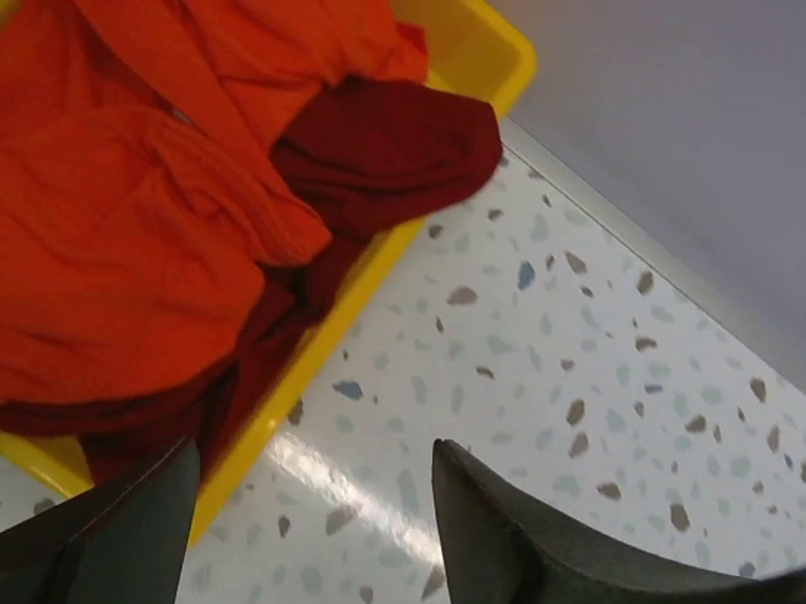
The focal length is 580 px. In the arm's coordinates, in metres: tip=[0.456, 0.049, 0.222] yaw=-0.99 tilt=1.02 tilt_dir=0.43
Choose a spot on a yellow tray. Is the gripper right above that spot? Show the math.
Yellow tray: at (480, 59)
Where the gripper would land: (257, 451)
Gap right in the picture ≈ 0.137 m
Gap up in the picture ≈ 0.249 m
Picture right, in the arm's axes = (cos(yaw), sin(yaw)) = (cos(-0.99), sin(-0.99)) = (0.549, -0.836)
Picture up, in the arm's axes = (-sin(yaw), cos(yaw)) = (0.836, 0.549)
Move = gap right × picture right + gap up × picture up = 0.137 × (0.549, -0.836) + 0.249 × (0.836, 0.549) = (0.283, 0.022) m
New position = tip + move = (0.456, 0.049) + (0.283, 0.022) = (0.739, 0.071) m
Length of the move = √(0.283² + 0.022²) = 0.284 m
Lined up (within 0.02 m)? 0.284 ≥ 0.02, so no
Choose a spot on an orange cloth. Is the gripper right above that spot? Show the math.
Orange cloth: at (68, 241)
Where the gripper would land: (257, 451)
Gap right in the picture ≈ -0.091 m
Gap up in the picture ≈ 0.095 m
Picture right, in the arm's axes = (cos(yaw), sin(yaw)) = (cos(-0.99), sin(-0.99)) = (0.549, -0.836)
Picture up, in the arm's axes = (-sin(yaw), cos(yaw)) = (0.836, 0.549)
Move = gap right × picture right + gap up × picture up = -0.091 × (0.549, -0.836) + 0.095 × (0.836, 0.549) = (0.029, 0.128) m
New position = tip + move = (0.456, 0.049) + (0.029, 0.128) = (0.485, 0.177) m
Length of the move = √(0.029² + 0.128²) = 0.131 m
Lined up (within 0.02 m)? 0.131 ≥ 0.02, so no
